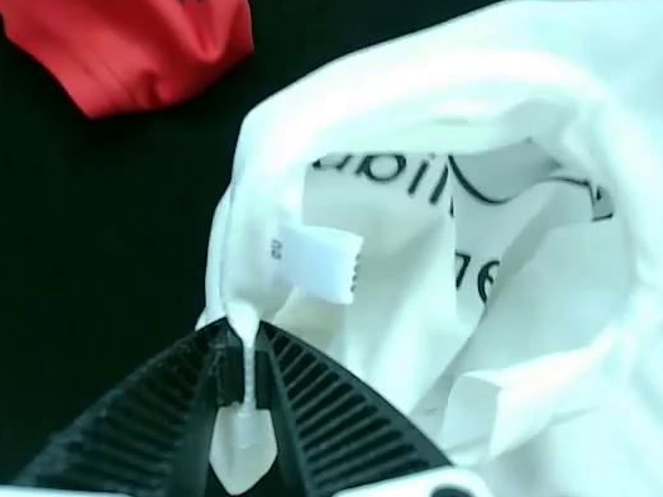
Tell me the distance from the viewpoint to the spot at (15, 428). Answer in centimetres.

23.3 cm.

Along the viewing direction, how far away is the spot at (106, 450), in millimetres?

85 mm.

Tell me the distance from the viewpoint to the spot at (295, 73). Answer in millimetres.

221 mm.

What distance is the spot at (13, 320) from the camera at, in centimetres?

23.8 cm.

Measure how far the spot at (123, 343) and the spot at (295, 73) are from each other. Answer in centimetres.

12.7 cm.

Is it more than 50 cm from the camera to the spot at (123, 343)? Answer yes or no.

No.

